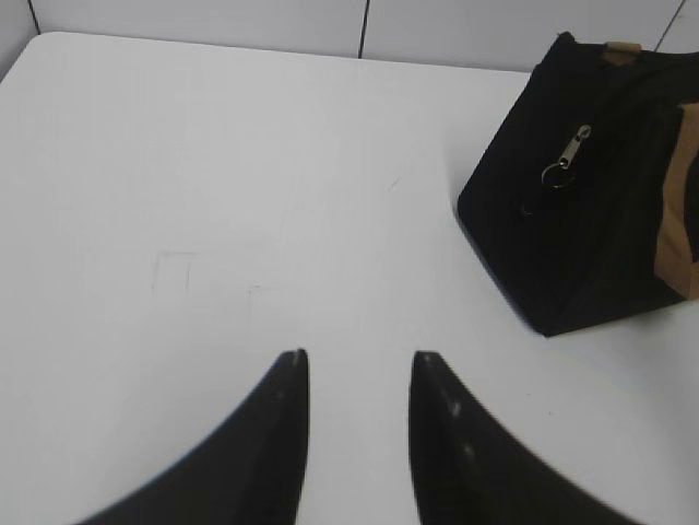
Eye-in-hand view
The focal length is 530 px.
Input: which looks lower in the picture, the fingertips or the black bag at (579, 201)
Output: the fingertips
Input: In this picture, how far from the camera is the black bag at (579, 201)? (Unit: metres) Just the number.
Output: 0.330
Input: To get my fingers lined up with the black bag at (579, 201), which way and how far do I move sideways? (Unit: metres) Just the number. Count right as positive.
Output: +0.135
